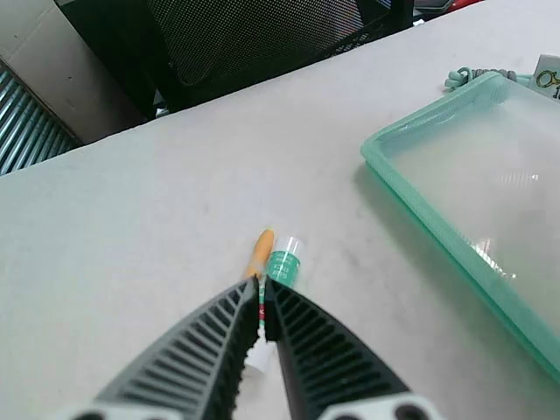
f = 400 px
How far does pixel <501, 328> lie from the point of view of this shot, in mm?
197mm
Compare the depth of pixel <368, 336> and pixel <470, 106>. Which is farther?
pixel <470, 106>
Of pixel <479, 397> and pixel <522, 244>, which lies nearer to the camera?
pixel <479, 397>
Work out how far pixel <480, 308> is from the camera's viewpoint. Measure in mm.
204mm
Distance of pixel <110, 374> from the lens, in mm?
230mm
Measure the straight-line distance from pixel <368, 336> to pixel <501, 328>. Measure in mm.
64mm
